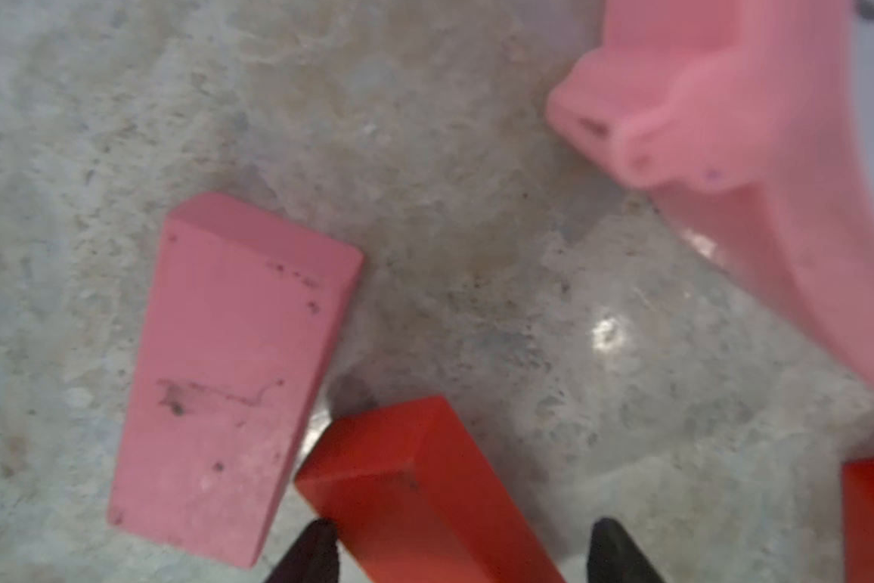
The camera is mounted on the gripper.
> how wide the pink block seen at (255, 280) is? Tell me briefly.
Maybe 0.030 m.
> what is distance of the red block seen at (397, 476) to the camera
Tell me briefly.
Around 0.082 m.
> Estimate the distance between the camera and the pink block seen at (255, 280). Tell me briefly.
Around 0.079 m.
